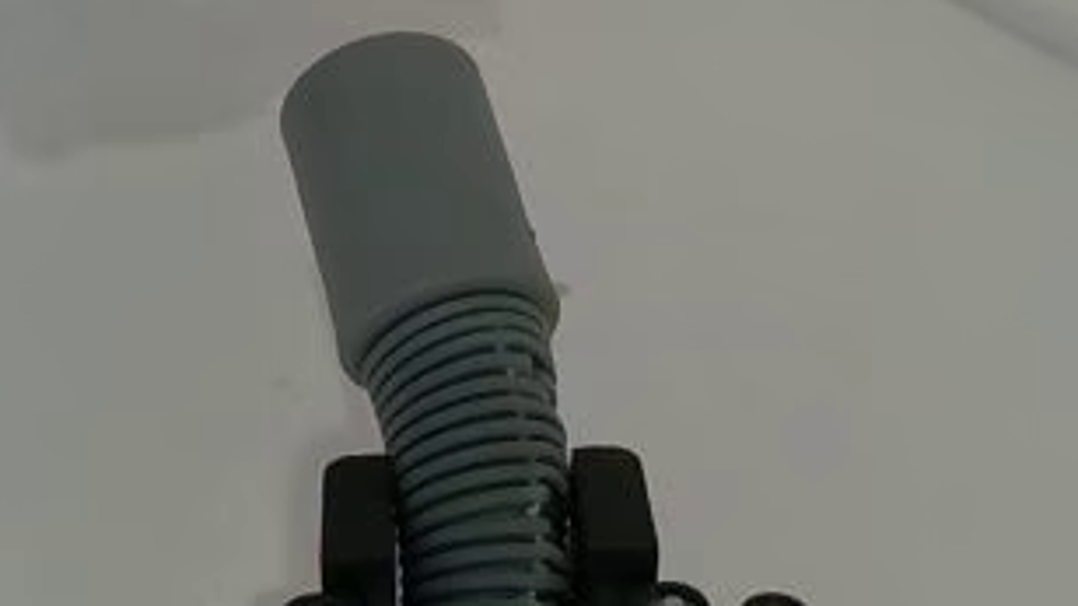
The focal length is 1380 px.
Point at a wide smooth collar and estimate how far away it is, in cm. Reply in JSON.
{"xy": [407, 183], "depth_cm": 16.8}
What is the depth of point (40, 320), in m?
0.25
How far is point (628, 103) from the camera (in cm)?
28.6
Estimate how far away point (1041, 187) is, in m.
0.28
